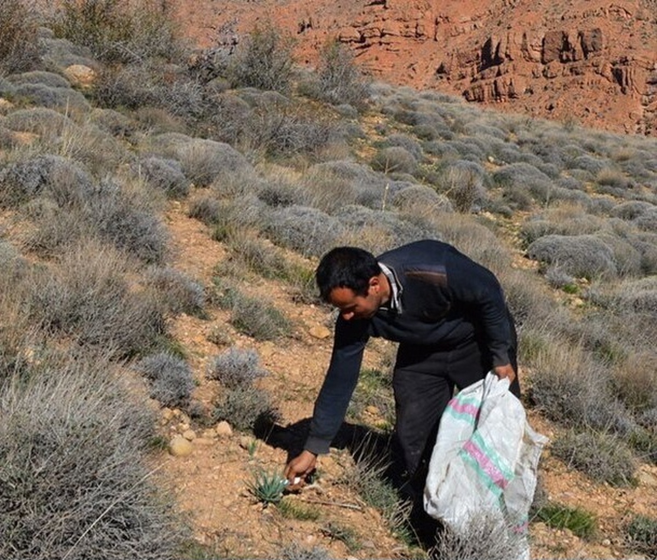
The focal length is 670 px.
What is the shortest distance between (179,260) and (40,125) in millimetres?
3776

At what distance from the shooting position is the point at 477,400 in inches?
122

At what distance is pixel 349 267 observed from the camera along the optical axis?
8.93ft

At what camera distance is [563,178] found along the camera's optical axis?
15914mm

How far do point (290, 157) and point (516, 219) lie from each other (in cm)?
414

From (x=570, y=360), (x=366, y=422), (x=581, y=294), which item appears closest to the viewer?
(x=366, y=422)

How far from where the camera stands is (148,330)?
421cm

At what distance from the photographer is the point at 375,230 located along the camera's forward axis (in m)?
7.34

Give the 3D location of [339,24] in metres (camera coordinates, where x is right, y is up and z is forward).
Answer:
(0.76, 18.14, 47.62)

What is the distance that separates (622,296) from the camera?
7.70 m

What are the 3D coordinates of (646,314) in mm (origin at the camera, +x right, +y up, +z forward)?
(3399, -368, 7168)

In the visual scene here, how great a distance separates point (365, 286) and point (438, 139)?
47.8ft

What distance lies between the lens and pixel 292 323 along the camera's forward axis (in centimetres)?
528

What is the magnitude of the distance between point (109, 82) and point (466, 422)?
10.3 m

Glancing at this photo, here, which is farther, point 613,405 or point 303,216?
point 303,216

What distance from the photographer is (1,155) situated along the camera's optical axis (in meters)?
6.81

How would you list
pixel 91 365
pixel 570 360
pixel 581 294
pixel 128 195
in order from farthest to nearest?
1. pixel 581 294
2. pixel 128 195
3. pixel 570 360
4. pixel 91 365

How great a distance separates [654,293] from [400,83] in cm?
3709

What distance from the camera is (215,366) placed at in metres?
4.19

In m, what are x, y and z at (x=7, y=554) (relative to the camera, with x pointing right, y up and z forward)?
(-1.04, -0.89, 2.17)

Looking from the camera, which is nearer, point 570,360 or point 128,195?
point 570,360

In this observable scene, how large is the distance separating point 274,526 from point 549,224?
8.58m

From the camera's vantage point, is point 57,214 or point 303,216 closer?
point 57,214
